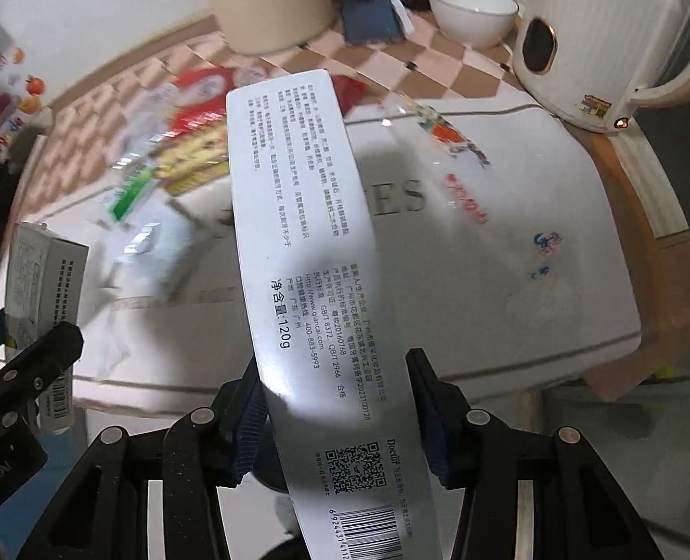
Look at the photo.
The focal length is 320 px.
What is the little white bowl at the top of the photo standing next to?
It is next to the cream-coloured appliance with a handle, at the top right.

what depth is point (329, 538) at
8.5 cm

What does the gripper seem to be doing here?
It seems to be holding up a long printed carton above a cluttered table.

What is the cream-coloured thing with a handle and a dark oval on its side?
It looks like an electric kettle or jug.

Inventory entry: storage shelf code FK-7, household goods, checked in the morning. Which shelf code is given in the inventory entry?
The shelf code is FK-7.

